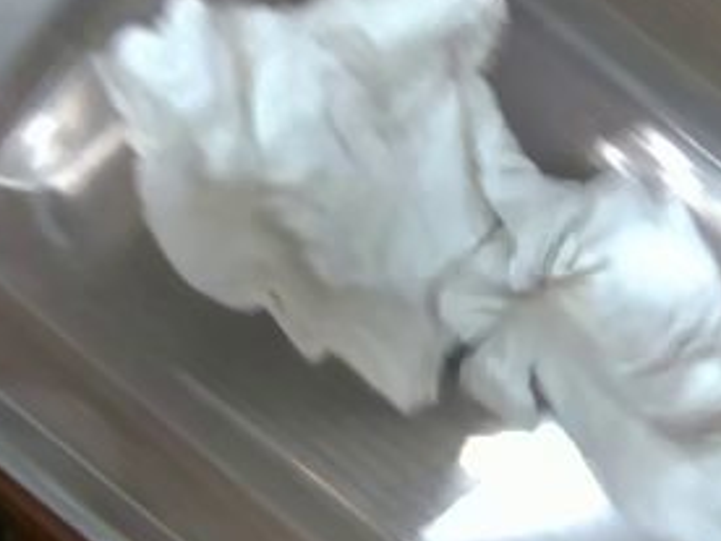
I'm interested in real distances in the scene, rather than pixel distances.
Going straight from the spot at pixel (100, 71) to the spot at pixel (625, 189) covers 0.170 m.
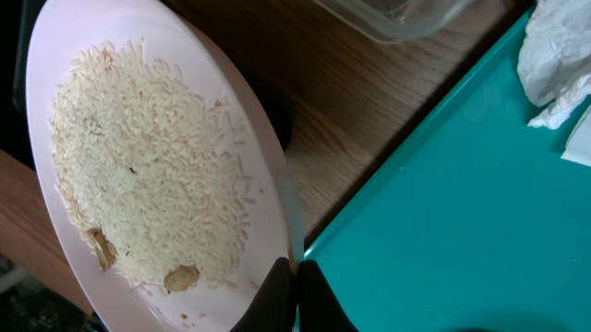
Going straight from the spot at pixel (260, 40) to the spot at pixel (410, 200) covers 0.172 m.
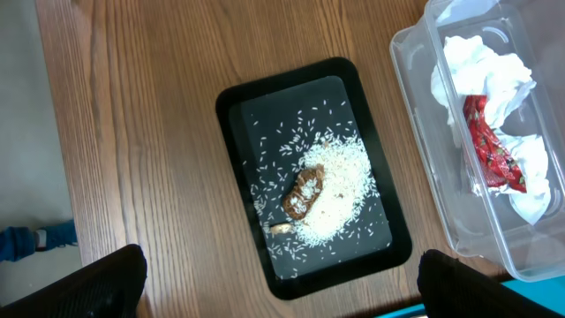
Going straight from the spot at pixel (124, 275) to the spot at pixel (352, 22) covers 0.424 m.
